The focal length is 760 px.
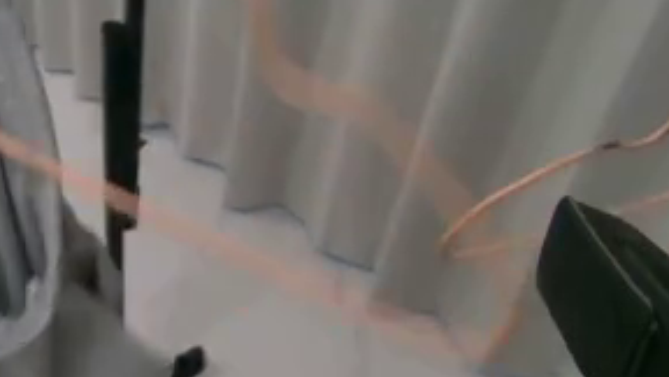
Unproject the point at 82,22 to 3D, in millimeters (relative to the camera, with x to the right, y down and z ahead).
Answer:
(-613, -406, 1775)

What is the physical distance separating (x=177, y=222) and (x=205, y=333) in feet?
1.04

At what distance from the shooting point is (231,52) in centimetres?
157.3

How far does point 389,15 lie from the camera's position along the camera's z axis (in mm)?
1286

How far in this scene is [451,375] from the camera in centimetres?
146.8

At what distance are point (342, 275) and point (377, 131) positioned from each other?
0.35m

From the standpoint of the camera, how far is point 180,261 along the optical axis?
154.5 centimetres

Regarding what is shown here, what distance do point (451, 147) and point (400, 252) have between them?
0.24 metres

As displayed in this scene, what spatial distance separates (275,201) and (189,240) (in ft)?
0.72

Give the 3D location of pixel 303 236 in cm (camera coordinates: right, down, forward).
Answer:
(-7.4, 10.6, 166.6)

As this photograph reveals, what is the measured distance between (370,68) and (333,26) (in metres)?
0.12

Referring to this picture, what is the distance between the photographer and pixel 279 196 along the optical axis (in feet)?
5.51

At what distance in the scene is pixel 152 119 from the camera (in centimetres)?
182.8

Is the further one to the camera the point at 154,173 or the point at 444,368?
the point at 154,173

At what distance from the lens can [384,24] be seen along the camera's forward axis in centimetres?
129.8

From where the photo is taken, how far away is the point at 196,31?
1.59 m

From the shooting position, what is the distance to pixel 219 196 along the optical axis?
1716 millimetres

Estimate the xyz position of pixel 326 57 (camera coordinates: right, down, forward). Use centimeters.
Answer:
(-2.2, -24.4, 144.0)

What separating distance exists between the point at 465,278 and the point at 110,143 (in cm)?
79.7
